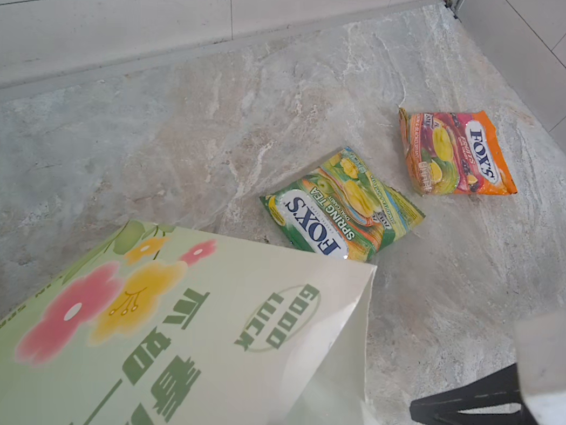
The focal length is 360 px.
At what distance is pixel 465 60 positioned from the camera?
0.621m

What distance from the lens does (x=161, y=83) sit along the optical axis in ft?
1.663

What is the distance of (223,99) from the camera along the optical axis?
50.9cm

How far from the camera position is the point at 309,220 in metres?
0.402

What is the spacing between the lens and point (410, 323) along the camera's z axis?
1.298 ft

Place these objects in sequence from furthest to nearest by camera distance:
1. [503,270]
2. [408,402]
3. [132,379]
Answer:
[503,270] → [408,402] → [132,379]

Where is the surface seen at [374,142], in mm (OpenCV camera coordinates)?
(132, -90, 510)

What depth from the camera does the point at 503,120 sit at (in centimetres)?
56.7

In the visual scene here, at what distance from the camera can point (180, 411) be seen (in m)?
0.130

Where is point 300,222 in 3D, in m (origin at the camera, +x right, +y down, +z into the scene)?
(0.021, 0.012, 0.403)

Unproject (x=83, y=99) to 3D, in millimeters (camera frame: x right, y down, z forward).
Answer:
(-231, -123, 480)

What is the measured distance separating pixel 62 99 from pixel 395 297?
448 mm

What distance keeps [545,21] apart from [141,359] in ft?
2.485

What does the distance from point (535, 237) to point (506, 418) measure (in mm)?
374

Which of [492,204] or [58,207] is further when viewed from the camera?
[492,204]

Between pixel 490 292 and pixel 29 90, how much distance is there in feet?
1.968

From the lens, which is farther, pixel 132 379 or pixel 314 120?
pixel 314 120

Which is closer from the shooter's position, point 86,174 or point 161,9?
point 86,174

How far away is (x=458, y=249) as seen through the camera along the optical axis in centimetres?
44.8

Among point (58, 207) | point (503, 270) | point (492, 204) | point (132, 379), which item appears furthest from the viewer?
point (492, 204)

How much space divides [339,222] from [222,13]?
34.4 centimetres

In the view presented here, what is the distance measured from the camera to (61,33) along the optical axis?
483 mm

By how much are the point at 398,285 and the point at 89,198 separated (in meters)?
0.356
